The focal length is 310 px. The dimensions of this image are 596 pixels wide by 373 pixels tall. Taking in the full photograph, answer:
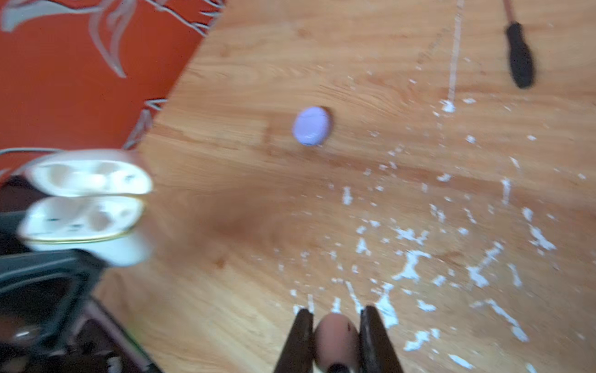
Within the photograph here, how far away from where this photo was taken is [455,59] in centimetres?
31.9

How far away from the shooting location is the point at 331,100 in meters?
0.402

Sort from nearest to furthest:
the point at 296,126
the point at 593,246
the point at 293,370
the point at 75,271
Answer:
the point at 293,370 → the point at 75,271 → the point at 593,246 → the point at 296,126

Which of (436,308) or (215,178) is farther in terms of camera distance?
(215,178)

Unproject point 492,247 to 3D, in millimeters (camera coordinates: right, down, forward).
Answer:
(158, 46, 239)

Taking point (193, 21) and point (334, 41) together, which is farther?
point (193, 21)

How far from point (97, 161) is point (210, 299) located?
0.866 feet

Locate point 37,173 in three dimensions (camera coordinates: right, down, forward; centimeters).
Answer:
(-11.9, -0.7, 16.2)

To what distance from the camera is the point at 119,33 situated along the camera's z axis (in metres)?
0.630

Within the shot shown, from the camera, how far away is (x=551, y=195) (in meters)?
0.226

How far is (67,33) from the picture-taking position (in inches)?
22.69

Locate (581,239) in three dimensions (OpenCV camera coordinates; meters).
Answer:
(0.209, 0.037, 0.207)

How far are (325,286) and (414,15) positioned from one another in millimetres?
338

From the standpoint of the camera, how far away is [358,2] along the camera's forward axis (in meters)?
0.452

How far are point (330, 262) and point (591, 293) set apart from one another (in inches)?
8.12

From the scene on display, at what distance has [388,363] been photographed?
0.073m

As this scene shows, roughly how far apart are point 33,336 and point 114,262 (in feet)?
0.229

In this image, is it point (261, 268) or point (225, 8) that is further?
point (225, 8)

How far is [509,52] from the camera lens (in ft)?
0.924

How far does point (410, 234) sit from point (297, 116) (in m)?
0.225

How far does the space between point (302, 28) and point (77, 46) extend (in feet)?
1.345

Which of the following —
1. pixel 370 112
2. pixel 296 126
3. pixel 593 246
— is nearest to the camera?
pixel 593 246

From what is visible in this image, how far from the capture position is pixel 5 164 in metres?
0.563
